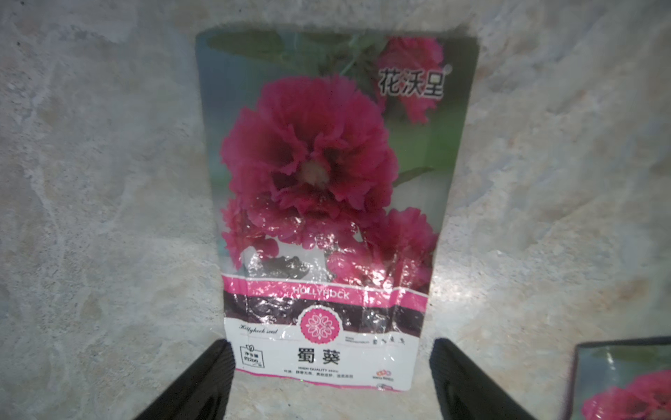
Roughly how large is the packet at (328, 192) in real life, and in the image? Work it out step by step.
Real size ≈ 18.4 cm
Endpoints: (319, 384), (337, 34)
Size in pixels = √((337 - 319)² + (384 - 34)²) = 350 px
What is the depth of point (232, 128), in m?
0.109
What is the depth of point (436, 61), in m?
0.097
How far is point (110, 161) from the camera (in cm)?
12.3
